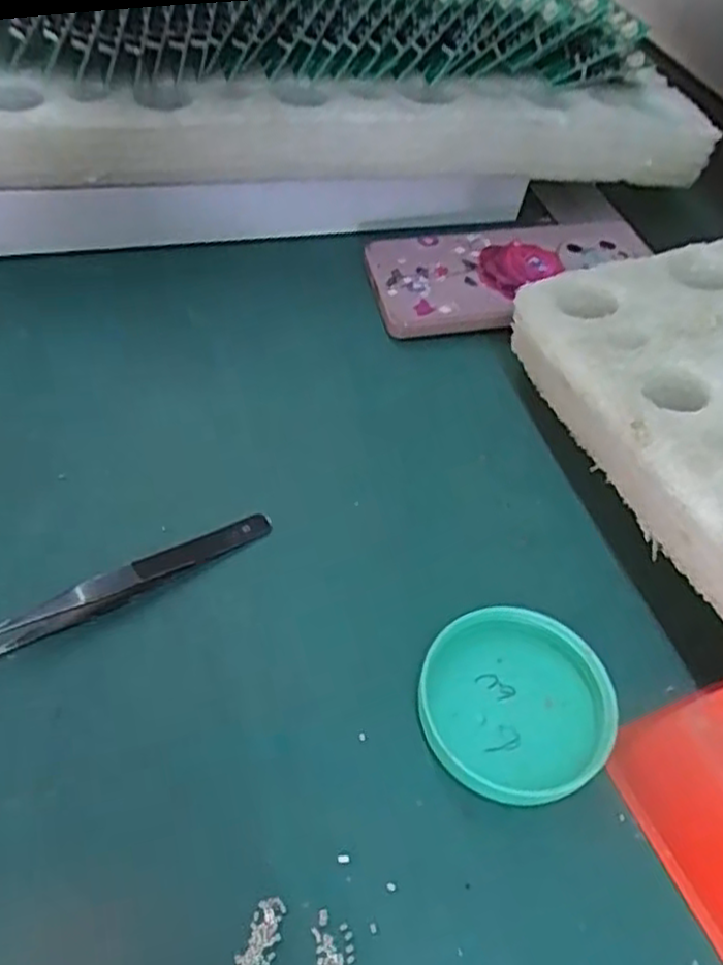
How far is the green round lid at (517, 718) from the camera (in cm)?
26.4
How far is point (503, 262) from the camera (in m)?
0.408
